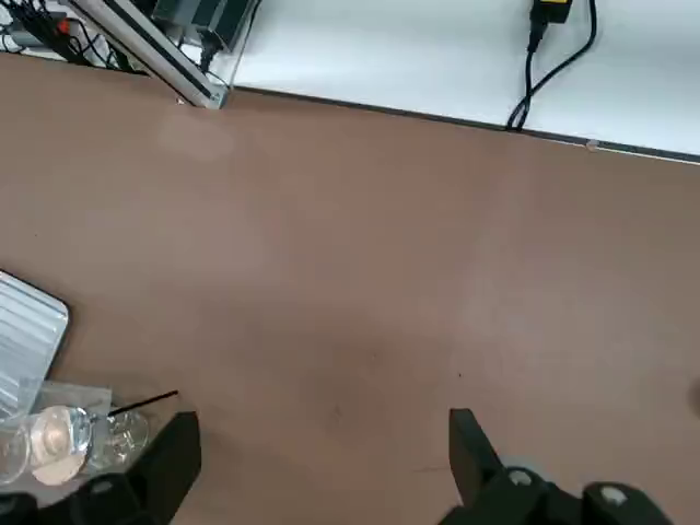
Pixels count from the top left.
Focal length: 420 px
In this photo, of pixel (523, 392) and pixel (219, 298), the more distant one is pixel (219, 298).
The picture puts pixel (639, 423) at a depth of 445 millimeters.
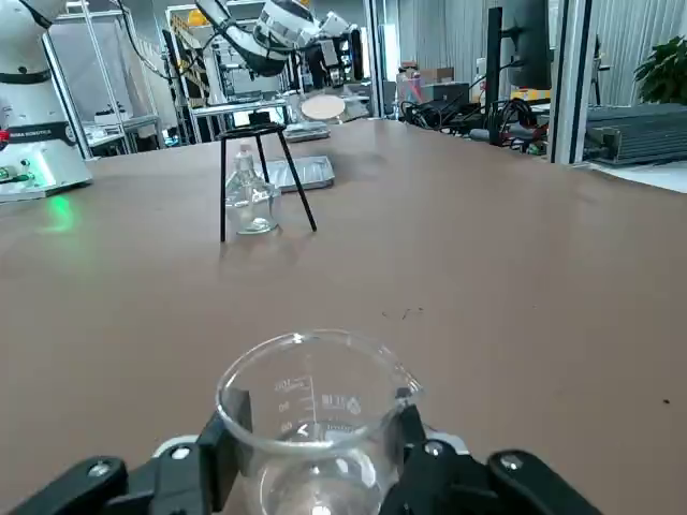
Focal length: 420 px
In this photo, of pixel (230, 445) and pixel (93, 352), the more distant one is pixel (93, 352).
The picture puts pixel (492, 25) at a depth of 1280 millimeters.
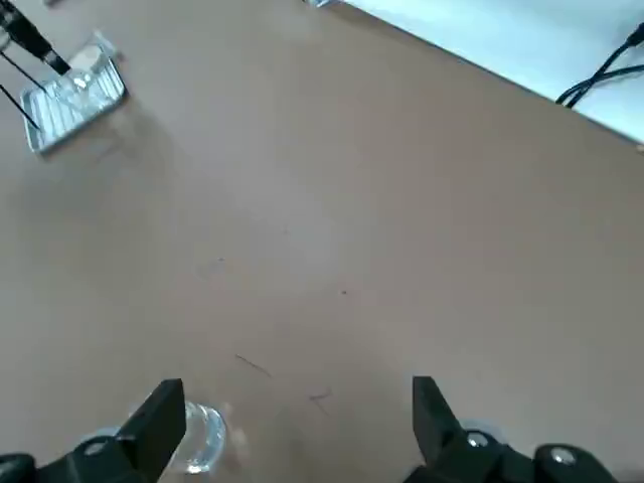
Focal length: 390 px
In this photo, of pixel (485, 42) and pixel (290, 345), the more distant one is pixel (485, 42).
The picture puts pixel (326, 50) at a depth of 585 millimeters.
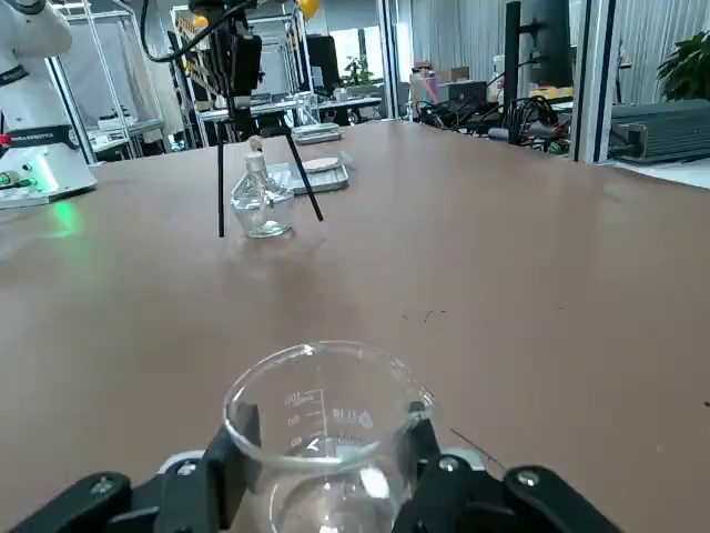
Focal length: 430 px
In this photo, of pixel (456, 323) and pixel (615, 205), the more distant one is pixel (615, 205).
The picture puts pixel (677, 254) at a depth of 356 millimeters.
